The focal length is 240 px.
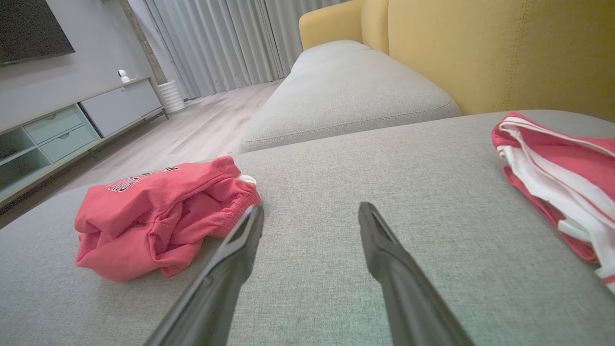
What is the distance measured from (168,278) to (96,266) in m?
0.054

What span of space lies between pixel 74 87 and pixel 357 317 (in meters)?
3.067

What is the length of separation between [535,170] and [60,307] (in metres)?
0.424

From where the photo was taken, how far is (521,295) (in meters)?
0.136

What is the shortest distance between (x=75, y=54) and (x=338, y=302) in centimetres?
322.6

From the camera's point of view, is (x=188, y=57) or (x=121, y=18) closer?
(x=121, y=18)

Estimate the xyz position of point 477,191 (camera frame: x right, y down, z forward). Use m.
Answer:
(0.150, 0.000, 0.207)

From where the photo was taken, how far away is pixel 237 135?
172.8cm

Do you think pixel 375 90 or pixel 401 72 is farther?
pixel 401 72

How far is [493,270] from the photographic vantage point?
15.0cm

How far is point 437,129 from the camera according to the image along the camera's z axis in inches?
13.28

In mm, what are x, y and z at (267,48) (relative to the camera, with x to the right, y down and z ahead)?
(-552, -1985, 3230)

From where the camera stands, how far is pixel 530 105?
443 millimetres

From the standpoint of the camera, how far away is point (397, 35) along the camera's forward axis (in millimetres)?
1122

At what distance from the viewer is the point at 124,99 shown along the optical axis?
2203 mm

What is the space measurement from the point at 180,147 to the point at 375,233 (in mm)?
1999

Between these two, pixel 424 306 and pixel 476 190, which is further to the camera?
pixel 476 190

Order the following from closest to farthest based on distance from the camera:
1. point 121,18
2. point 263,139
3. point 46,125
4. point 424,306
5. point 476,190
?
point 424,306 → point 476,190 → point 263,139 → point 46,125 → point 121,18

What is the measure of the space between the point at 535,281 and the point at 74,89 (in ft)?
10.273

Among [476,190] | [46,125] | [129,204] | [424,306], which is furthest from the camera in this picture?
[46,125]

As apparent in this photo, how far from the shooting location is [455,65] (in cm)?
58.6

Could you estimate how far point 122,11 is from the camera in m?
2.630

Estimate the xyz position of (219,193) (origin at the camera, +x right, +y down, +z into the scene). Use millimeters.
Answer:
(-84, 1, 224)
